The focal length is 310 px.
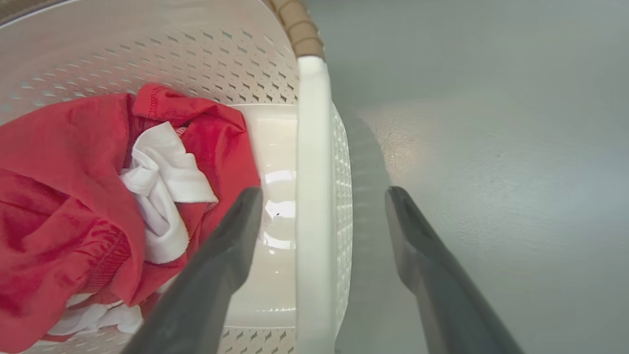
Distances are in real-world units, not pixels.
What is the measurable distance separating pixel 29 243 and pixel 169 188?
0.081m

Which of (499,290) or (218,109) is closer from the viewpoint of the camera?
(499,290)

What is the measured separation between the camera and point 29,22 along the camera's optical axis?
0.584ft

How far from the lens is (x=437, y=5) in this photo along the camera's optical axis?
0.241 metres

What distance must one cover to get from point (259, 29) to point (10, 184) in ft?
0.593

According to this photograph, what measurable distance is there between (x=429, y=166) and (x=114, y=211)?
0.692ft

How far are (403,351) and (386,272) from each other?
60 mm

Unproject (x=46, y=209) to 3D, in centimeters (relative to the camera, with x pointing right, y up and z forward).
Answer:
(-16.6, -2.0, 19.9)

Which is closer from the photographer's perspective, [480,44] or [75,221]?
[75,221]

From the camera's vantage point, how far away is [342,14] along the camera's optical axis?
10.54 inches

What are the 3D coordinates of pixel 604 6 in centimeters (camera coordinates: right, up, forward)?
(20.0, 11.9, 20.1)

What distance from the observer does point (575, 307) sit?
19.1cm

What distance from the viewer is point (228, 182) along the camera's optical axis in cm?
24.3

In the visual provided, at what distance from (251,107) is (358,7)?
122mm

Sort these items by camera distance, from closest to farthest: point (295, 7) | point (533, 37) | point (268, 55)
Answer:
point (295, 7) < point (268, 55) < point (533, 37)

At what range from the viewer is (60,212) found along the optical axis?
0.618 ft

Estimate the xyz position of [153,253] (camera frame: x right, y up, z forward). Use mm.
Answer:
(-106, -50, 210)

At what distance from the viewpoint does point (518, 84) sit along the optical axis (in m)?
0.216

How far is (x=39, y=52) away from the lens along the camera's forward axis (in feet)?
0.671

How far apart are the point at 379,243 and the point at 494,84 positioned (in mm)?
144

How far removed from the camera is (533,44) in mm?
215

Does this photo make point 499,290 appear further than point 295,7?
Yes

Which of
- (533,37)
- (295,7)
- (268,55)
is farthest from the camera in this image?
(533,37)
